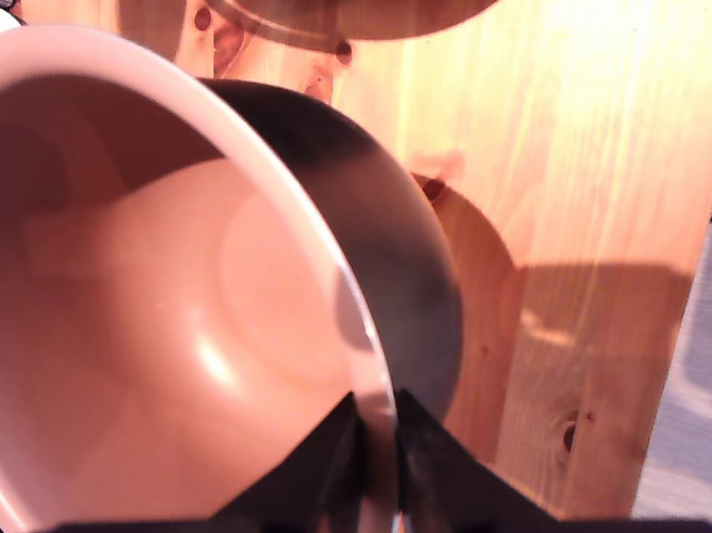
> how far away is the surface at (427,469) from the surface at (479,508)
1.3 cm.
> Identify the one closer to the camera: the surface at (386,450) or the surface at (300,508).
The surface at (300,508).
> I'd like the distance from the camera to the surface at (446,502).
8.2 cm.
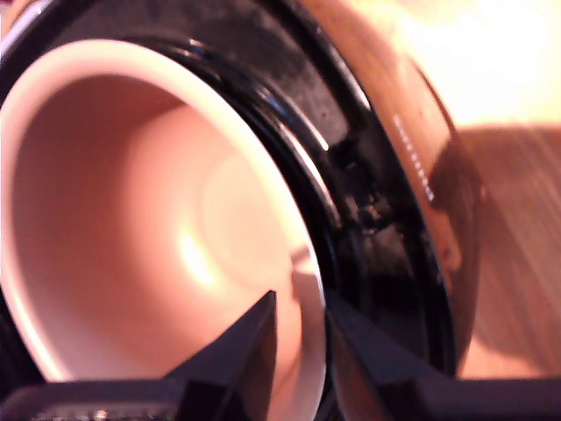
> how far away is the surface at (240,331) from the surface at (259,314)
1.1 cm.
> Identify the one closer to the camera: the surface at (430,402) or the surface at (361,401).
The surface at (430,402).
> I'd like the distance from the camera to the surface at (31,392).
5.8 cm.
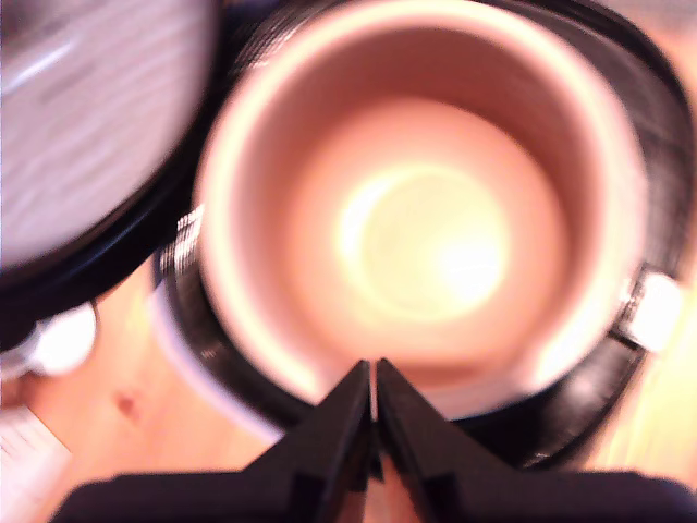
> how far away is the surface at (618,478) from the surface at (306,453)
4.8 cm.
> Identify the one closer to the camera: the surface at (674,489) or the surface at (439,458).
The surface at (674,489).
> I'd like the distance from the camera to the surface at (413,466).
8.1 cm.
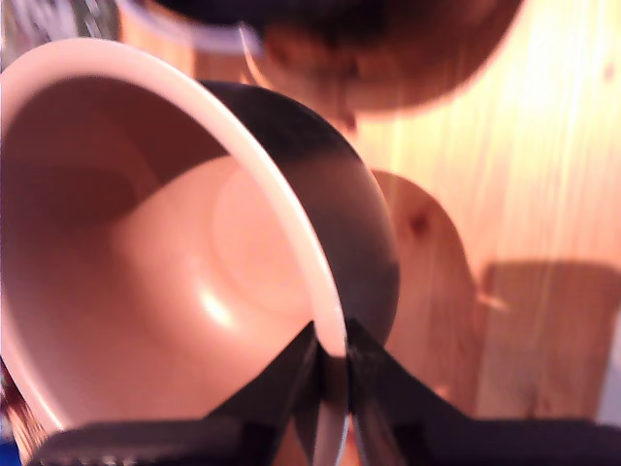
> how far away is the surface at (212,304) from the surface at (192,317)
1.2 cm.
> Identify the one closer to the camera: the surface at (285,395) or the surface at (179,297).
The surface at (285,395).
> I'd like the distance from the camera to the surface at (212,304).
22.3 cm.
